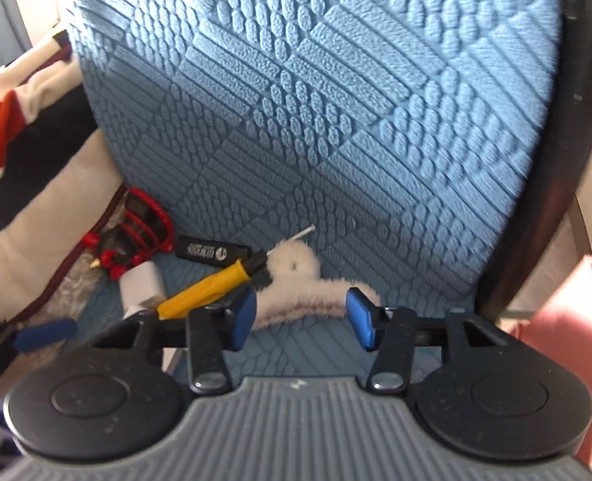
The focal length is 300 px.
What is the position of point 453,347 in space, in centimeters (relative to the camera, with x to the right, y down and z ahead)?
(4.0, 2.8, 6.7)

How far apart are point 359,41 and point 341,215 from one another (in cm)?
12.2

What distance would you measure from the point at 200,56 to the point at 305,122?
8.1 centimetres

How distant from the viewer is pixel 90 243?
0.823ft

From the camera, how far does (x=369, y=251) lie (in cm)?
22.7

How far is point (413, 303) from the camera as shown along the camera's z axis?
0.228 metres

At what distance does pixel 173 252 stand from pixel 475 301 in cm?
29.2

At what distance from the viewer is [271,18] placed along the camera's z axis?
0.128 m

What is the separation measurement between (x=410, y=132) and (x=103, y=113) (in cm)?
25.4

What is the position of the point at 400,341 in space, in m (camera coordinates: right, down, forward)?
(0.027, 0.027, 0.073)

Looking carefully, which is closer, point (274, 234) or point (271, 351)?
point (271, 351)

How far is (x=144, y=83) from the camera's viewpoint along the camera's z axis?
0.610ft

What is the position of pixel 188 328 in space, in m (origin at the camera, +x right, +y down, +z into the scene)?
(-0.030, 0.025, 0.078)

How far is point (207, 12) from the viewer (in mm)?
133

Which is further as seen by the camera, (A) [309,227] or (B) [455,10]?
(A) [309,227]

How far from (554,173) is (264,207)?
8.04 inches

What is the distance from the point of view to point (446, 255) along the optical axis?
0.195m

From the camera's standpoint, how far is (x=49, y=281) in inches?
8.43

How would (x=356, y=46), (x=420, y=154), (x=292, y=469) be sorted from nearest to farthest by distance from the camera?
(x=292, y=469) → (x=356, y=46) → (x=420, y=154)

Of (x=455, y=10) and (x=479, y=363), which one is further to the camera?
(x=455, y=10)

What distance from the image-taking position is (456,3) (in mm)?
86

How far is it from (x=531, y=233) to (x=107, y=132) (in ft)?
1.124

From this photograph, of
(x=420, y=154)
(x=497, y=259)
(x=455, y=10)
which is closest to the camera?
(x=455, y=10)
